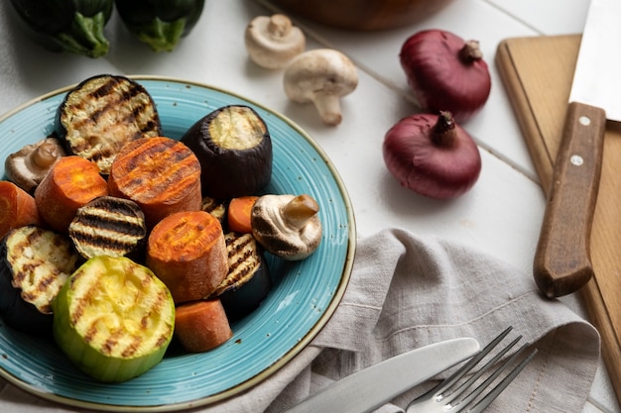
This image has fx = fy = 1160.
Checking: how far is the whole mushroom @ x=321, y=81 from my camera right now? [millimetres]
801
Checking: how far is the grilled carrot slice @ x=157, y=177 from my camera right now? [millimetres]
651
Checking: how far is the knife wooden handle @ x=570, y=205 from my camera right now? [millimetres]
751
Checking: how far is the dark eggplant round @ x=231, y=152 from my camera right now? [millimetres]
671
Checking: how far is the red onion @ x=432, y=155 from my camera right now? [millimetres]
771
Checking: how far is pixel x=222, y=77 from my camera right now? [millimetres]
840
